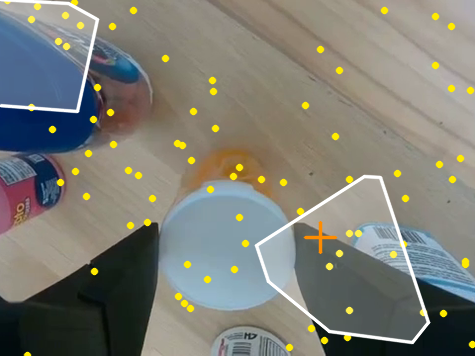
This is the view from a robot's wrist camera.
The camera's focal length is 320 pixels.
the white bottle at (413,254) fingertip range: 79 mm
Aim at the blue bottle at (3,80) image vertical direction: Up
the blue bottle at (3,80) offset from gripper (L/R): Left: 65 mm
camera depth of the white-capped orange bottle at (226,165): 151 mm
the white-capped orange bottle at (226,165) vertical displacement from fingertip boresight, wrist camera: Up: 9 mm
